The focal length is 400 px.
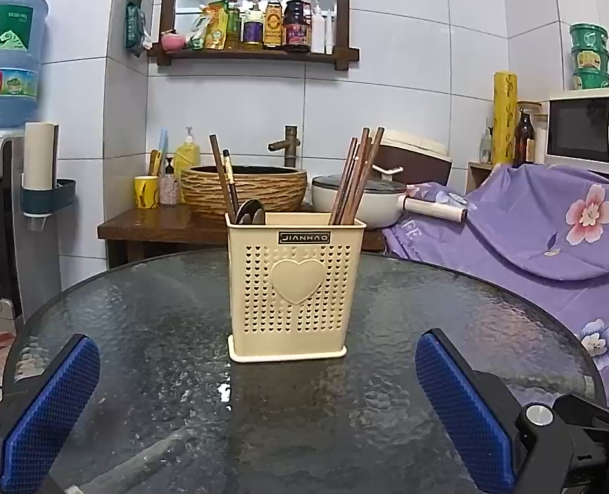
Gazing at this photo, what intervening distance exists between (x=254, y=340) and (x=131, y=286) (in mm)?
291

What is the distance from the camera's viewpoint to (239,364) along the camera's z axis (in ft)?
1.38

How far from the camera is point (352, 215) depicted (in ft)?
1.47

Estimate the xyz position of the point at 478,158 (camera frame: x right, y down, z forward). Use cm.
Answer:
(74.3, -36.0, 153.2)

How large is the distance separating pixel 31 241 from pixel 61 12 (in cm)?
69.9

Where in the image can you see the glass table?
(131, 335)

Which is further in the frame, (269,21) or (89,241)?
(269,21)

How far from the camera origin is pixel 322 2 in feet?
4.32

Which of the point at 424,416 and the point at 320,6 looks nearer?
the point at 424,416

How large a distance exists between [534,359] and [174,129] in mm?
1362

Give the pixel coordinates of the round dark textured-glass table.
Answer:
(163,406)

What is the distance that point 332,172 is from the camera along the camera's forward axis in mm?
1485

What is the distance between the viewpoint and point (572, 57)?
1053 millimetres

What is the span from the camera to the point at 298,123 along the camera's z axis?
1427 millimetres

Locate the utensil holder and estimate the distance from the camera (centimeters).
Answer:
[295, 287], 41.1 centimeters

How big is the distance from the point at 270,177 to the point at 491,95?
3.570 ft

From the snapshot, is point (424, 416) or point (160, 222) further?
point (160, 222)

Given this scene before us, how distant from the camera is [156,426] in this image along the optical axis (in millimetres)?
303

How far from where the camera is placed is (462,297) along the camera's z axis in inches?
25.77

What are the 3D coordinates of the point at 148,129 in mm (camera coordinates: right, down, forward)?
(-585, -446, 1369)
